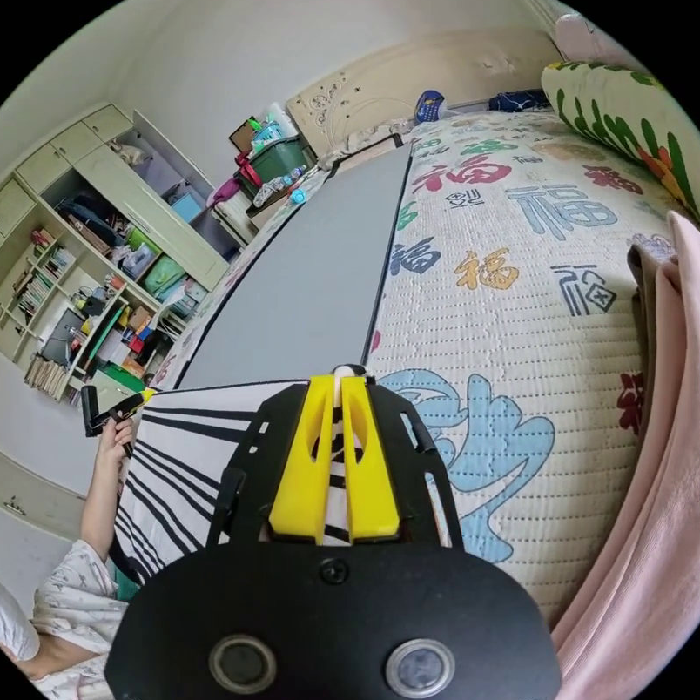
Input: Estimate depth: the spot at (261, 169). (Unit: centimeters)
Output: It's roughly 147.7 centimeters from the lens.
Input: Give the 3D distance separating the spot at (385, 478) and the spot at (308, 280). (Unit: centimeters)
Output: Straight line: 34.2 centimeters.
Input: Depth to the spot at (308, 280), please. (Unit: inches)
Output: The spot at (308, 280) sits about 14.5 inches away.
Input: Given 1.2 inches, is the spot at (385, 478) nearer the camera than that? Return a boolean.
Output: false
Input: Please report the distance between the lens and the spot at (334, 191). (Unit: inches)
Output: The depth is 28.4 inches.
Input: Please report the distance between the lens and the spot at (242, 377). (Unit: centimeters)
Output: 30.5 centimeters.
